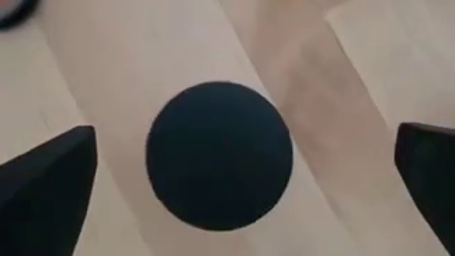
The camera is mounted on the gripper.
please estimate depth for the black-capped sand timer
Give it in mm. Answer: Approximately 142 mm
how far left or right do the fingers have to go to be in line with the black-capped sand timer
Give it in mm. Answer: Left by 7 mm
